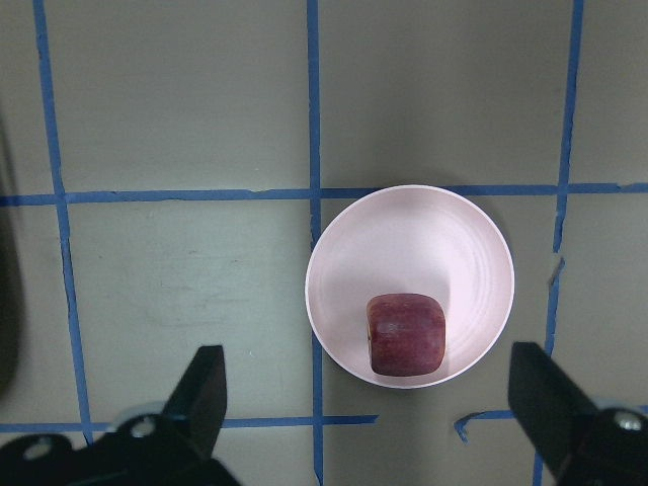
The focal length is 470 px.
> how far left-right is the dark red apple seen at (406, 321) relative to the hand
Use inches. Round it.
Roughly 2 inches to the right for the dark red apple seen at (406, 321).
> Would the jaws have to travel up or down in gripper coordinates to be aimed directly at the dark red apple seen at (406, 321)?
In the gripper's own frame, pointing straight at the dark red apple seen at (406, 321) requires the gripper to move down.
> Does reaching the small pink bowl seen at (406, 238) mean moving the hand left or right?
Right, as far as I can tell.
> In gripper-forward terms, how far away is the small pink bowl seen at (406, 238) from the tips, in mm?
I'd say 304 millimeters.
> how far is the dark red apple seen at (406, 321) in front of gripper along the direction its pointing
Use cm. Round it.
About 23 centimeters along the axis.
